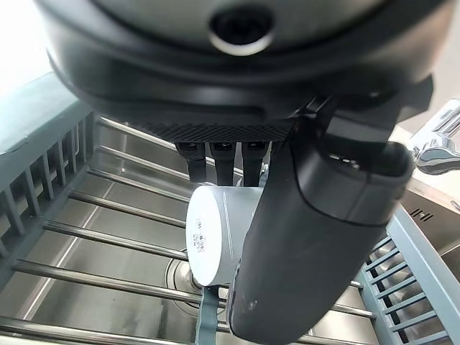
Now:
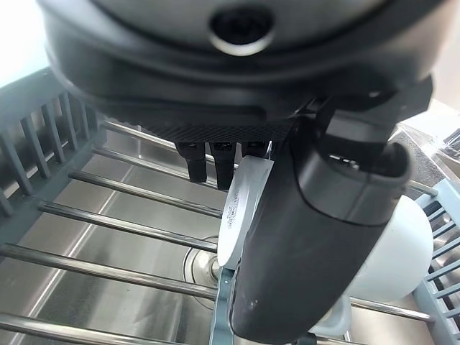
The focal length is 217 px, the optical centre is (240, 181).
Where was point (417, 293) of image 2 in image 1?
[363, 294]
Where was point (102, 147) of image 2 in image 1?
[95, 168]
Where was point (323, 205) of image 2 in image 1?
on the gripper
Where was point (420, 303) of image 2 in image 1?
[366, 302]
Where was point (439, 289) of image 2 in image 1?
[380, 290]
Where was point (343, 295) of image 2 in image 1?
hidden
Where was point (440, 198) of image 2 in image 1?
hidden
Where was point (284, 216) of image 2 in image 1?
on the gripper
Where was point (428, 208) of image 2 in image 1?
hidden
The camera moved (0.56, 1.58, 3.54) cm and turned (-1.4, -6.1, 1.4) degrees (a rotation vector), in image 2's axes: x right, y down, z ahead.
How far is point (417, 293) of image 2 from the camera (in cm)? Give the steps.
Same point in image 1: (363, 294)
Lens distortion: small
With the camera's turn undone = (363, 294) rotated by (1.4, 6.1, -1.4) degrees = (397, 292)
Parallax in x = 397 - 417 = -20 px
Pixels from centre = 397 - 240 = 157 px
Depth = (focal length * move right - pixels from centre * move ahead) / parallax = (217 * 0.56 - 157 * 3.54) / (-20) = (121.52 - 555.78) / (-20) = -434.26 / (-20) = 21.7 cm
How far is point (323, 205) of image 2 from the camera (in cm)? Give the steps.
Same point in image 1: it moves with the camera, so can't triangulate
Depth ≈ 5.5 cm
